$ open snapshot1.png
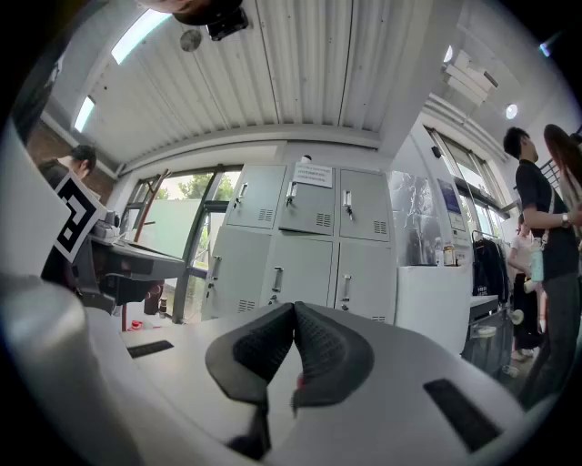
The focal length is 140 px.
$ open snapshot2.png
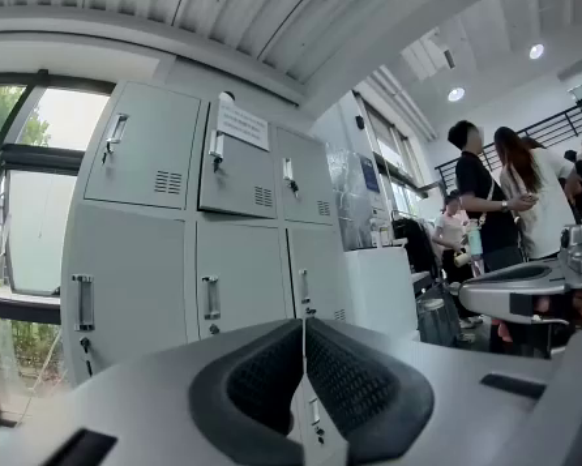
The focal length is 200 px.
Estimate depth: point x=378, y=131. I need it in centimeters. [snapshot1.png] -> 134.6 centimetres.
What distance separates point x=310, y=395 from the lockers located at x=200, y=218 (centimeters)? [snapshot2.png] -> 64.4 centimetres.
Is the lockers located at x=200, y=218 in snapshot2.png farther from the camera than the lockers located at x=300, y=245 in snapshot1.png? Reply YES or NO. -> NO.
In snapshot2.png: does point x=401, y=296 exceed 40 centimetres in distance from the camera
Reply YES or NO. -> YES.
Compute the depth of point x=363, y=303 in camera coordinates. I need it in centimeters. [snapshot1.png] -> 52.7 centimetres.
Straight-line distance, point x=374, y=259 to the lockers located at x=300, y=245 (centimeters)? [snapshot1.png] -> 34.9 centimetres.
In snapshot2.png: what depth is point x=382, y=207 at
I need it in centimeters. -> 222.3 centimetres.
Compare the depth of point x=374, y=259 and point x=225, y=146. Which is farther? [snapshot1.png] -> Point x=225, y=146.
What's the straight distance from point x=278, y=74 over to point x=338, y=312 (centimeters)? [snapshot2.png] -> 191.9 centimetres.
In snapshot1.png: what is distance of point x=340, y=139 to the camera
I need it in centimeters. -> 141.7 centimetres.
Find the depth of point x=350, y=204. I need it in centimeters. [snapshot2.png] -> 108.9 centimetres.
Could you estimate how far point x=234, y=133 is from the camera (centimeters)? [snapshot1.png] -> 152.0 centimetres.
